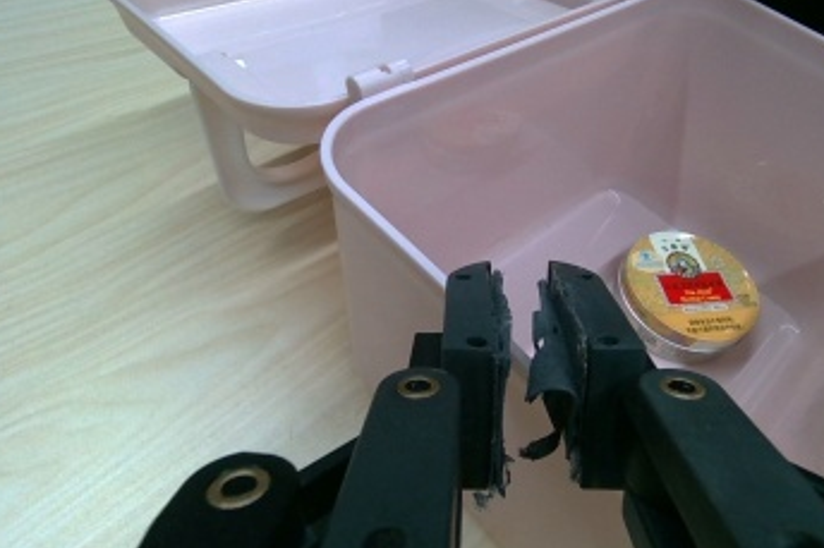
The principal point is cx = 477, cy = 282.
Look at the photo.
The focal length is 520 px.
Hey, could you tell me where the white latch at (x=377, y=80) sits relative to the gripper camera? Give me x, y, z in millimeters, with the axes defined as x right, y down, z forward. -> (-30, -61, 156)
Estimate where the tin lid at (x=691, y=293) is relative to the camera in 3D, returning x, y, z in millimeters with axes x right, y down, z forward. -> (106, 5, 258)
